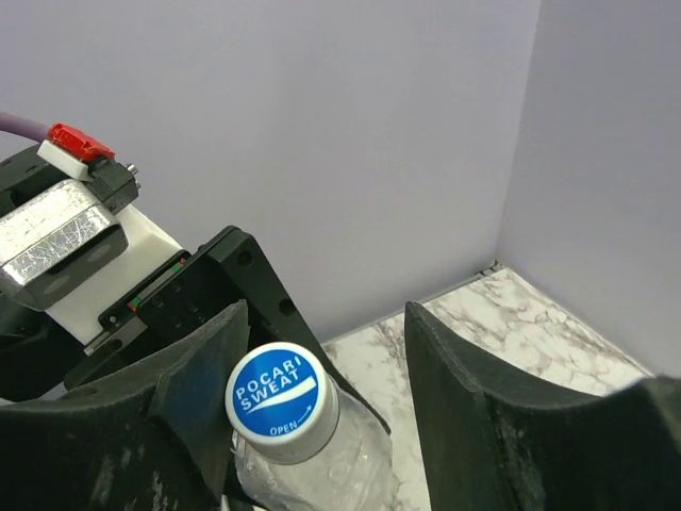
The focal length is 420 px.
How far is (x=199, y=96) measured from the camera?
0.520 meters

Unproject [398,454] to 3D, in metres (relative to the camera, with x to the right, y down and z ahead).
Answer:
(0.088, 0.314, 0.667)

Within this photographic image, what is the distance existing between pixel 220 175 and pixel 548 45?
0.599 m

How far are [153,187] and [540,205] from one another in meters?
0.726

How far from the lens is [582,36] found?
658mm

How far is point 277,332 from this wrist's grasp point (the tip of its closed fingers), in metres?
0.061

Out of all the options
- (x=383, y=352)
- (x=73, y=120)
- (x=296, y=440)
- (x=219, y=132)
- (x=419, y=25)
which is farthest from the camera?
(x=383, y=352)

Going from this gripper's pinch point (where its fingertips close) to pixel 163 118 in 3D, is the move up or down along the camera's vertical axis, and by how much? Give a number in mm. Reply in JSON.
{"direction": "up", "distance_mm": 193}

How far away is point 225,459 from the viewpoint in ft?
0.372

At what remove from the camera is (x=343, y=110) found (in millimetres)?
623

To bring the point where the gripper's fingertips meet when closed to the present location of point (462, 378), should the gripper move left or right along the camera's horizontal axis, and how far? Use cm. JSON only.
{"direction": "right", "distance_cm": 2.9}

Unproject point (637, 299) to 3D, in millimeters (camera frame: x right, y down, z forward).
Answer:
(521, 73, 731)

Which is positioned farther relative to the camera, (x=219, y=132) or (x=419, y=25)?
(x=419, y=25)

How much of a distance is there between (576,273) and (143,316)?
856mm

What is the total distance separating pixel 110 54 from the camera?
0.455 m

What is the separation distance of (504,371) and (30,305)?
160 millimetres

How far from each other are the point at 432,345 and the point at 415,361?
2.3 cm

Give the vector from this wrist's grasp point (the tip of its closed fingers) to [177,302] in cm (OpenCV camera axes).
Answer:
(-7.0, 0.1, 3.9)

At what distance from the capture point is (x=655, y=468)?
32 millimetres

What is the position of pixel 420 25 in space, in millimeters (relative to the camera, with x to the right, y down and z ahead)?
(113, -344, 609)

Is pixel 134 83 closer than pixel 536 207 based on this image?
Yes

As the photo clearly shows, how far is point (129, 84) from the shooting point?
0.478 meters

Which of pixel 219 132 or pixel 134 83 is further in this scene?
pixel 219 132

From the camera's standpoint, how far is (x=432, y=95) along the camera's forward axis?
2.251 ft

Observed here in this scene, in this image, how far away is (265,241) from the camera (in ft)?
2.243

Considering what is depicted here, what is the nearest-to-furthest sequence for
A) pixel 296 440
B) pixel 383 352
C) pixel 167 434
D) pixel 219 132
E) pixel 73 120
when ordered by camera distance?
1. pixel 167 434
2. pixel 296 440
3. pixel 73 120
4. pixel 219 132
5. pixel 383 352

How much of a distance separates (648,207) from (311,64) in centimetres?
57.0
